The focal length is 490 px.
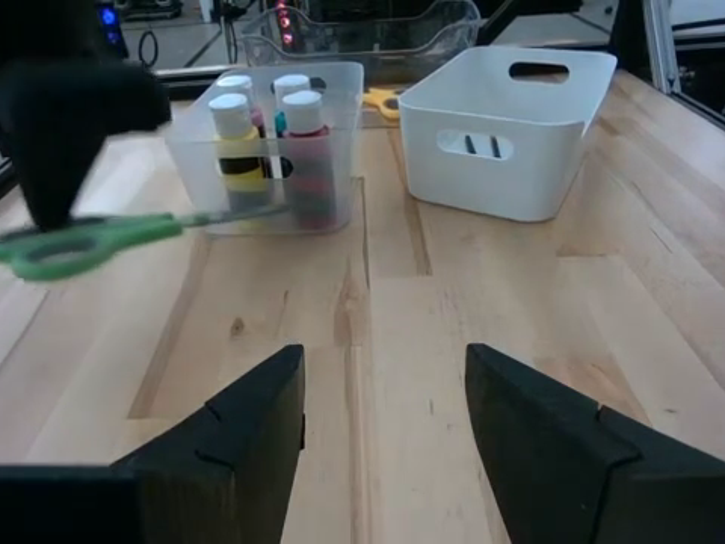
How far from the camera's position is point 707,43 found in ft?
2.18

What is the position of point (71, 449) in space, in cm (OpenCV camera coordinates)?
(-14.7, 8.9, 23.8)

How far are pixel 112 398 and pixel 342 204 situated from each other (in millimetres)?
210

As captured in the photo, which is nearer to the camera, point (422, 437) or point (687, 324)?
point (422, 437)

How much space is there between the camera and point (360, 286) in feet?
1.09

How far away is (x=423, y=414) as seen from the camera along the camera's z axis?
0.25m

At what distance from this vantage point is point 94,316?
320mm

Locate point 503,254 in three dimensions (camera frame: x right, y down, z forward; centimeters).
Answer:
(10.0, -1.2, 35.1)

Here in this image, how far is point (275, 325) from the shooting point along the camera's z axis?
0.999 feet

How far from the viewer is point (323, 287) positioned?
13.05 inches

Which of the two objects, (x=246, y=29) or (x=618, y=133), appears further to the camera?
(x=246, y=29)

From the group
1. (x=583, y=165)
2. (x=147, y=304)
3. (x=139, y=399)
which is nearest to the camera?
(x=139, y=399)

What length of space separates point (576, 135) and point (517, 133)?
0.04m

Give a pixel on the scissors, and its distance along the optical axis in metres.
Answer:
(82,244), 0.228 metres

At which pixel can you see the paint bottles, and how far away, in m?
(307, 157), 0.345 m

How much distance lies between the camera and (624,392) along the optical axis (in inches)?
9.90

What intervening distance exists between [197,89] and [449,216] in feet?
1.56

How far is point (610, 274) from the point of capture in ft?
1.07

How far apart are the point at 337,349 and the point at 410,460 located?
0.265ft
